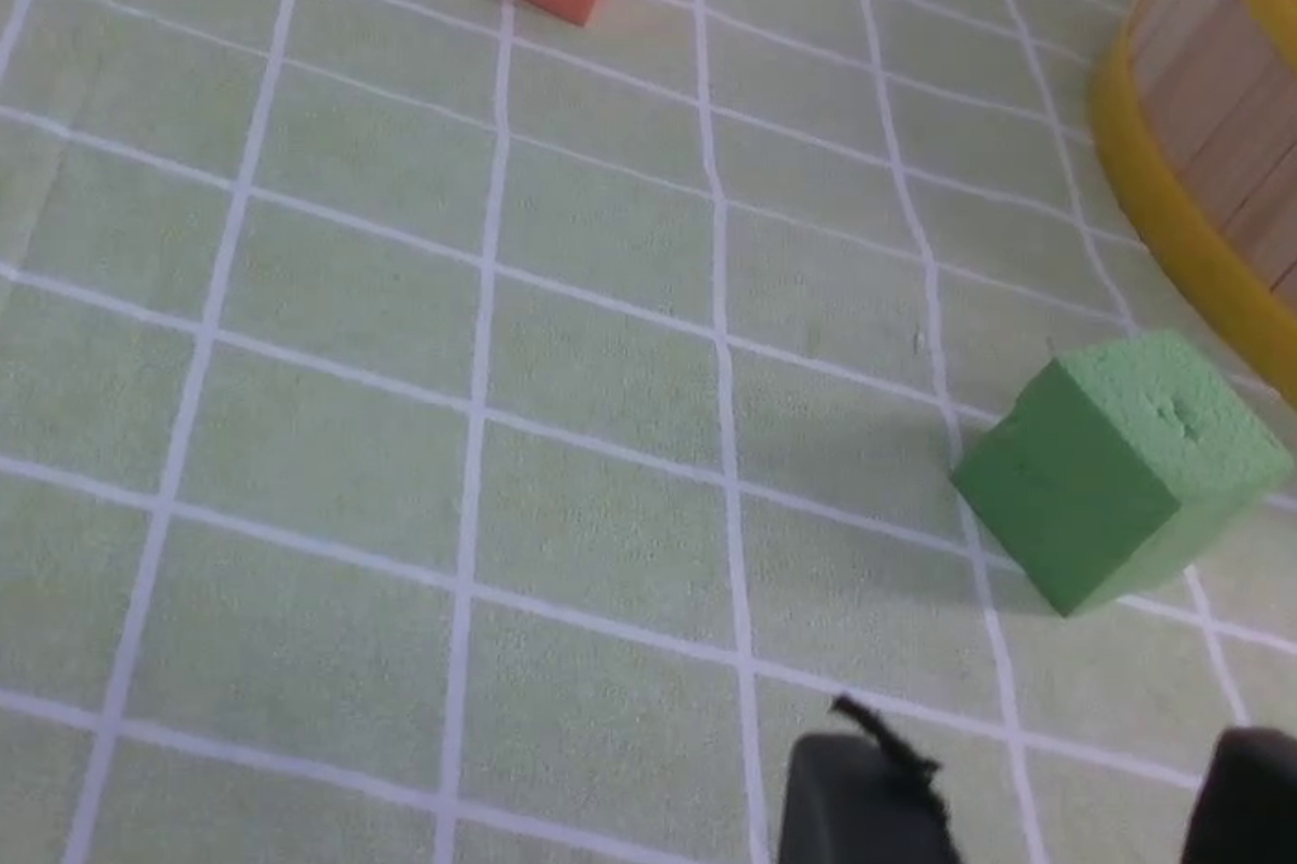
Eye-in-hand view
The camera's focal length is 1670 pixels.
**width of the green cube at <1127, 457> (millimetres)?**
I'd say 49 mm.

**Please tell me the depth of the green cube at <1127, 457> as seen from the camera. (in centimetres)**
It's roughly 28.4 cm from the lens.

